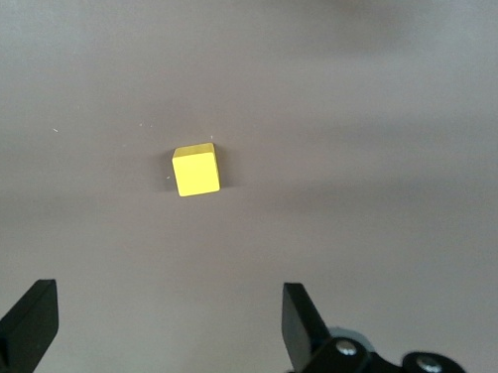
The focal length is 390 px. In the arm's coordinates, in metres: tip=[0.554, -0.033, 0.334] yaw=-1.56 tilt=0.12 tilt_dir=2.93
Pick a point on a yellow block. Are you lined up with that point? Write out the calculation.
Yellow block: at (192, 161)
Going straight down, the gripper lands at: (194, 138)
Offset right in the image ≈ -0.001 m
Offset up in the image ≈ -0.017 m
Image right, in the arm's axes = (cos(yaw), sin(yaw)) = (cos(-1.56), sin(-1.56)) = (0.011, -1.000)
Image up, in the arm's axes = (-sin(yaw), cos(yaw)) = (1.000, 0.011)
Move = offset right × image right + offset up × image up = -0.001 × (0.011, -1.000) + (-0.017) × (1.000, 0.011) = (-0.017, 0.001) m
Target = tip + move = (0.554, -0.033) + (-0.017, 0.001) = (0.537, -0.032) m
Distance to move = √((-0.017)² + 0.001²) = 0.017 m
Lined up (within 0.02 m)? 0.017 < 0.02, so yes
